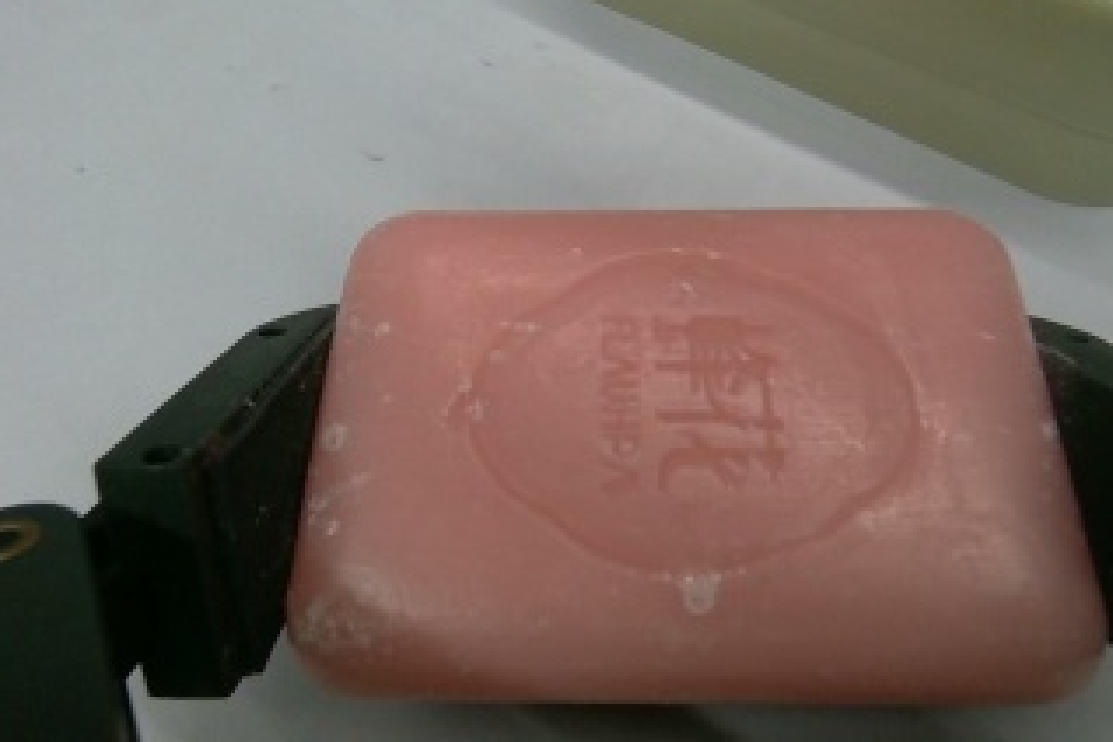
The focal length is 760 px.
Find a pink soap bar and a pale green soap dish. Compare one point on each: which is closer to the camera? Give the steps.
Pink soap bar: at (687, 488), depth ≈ 6.9 cm
Pale green soap dish: at (1055, 33), depth ≈ 10.1 cm
Comparison: 6.9 < 10.1
Closer to the camera: pink soap bar
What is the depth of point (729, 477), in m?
0.069
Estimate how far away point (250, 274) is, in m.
0.116
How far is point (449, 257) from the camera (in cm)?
8.1
